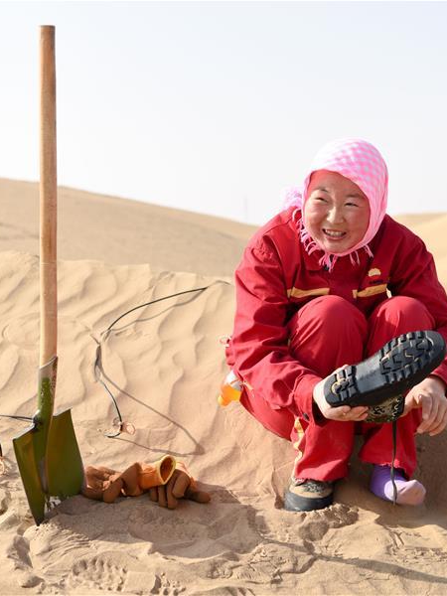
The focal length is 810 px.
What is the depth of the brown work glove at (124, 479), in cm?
302.9
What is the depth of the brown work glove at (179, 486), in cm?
299.8
